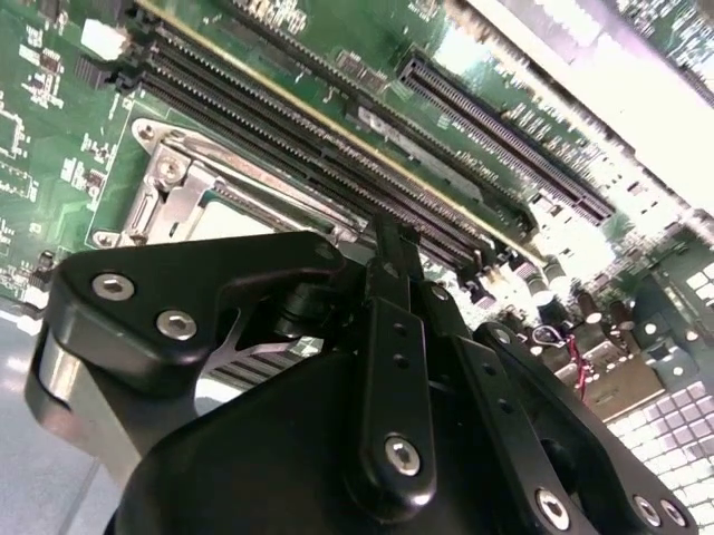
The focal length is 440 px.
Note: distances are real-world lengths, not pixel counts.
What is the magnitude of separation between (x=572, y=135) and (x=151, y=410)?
5.69 inches

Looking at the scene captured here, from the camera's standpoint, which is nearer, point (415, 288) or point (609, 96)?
point (609, 96)

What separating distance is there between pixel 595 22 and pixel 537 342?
0.16m

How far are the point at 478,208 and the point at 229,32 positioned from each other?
9.2cm

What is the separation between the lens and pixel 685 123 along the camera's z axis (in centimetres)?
7.1

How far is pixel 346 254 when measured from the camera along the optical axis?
13.1cm

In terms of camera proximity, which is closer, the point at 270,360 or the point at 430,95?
the point at 430,95

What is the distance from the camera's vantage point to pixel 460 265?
0.570 feet

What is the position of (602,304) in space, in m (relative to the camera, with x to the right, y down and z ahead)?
(0.107, 0.017, 0.190)

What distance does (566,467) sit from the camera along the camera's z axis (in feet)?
0.30

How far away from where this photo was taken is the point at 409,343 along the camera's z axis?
0.295 ft

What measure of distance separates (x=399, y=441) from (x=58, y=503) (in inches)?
6.75

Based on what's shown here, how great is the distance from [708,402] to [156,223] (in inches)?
8.38

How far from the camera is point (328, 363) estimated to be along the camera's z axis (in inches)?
3.32

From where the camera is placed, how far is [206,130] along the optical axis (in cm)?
14.8

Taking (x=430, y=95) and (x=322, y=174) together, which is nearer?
(x=430, y=95)

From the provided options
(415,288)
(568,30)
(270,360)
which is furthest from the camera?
(270,360)

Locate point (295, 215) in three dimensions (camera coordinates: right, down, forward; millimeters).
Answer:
(-23, -18, 164)

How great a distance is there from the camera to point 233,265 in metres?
0.09

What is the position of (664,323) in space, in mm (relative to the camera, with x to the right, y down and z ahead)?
(125, 24, 177)

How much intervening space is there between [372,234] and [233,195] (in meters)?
0.05

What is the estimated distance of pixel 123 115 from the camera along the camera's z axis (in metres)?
0.14

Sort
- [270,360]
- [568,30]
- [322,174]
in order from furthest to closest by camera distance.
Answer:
[270,360]
[322,174]
[568,30]
